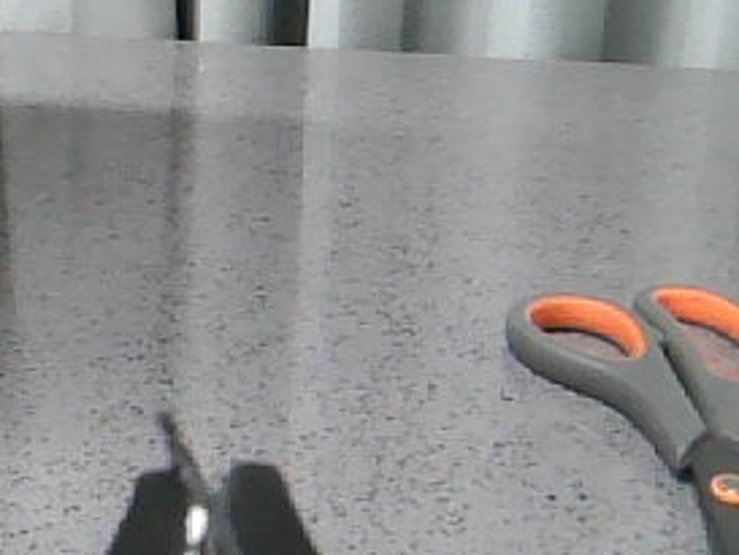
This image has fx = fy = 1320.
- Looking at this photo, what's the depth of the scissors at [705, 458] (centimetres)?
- Looks like 34.0 centimetres.
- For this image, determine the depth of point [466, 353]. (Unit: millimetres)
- About 402 millimetres.
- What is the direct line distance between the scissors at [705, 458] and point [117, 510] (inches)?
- About 5.7 inches apart.
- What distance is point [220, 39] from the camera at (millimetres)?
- Around 743 millimetres.
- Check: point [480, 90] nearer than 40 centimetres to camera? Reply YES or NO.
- NO
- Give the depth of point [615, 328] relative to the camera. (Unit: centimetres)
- 40.9 centimetres from the camera.
